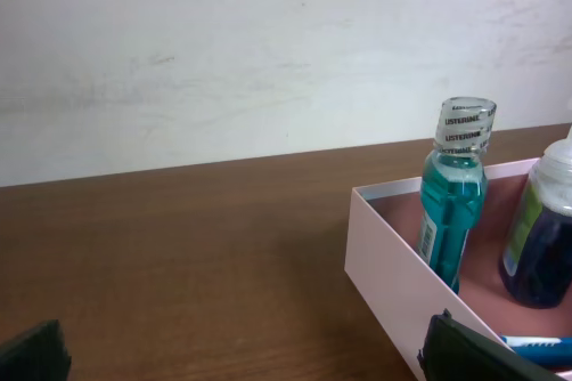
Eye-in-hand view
Tell me the gap between the fingertips and the teal mouthwash bottle located at (454, 188). (in cm) A rough figure will do. Right now, the teal mouthwash bottle located at (454, 188) is 20 centimeters from the gripper tips.
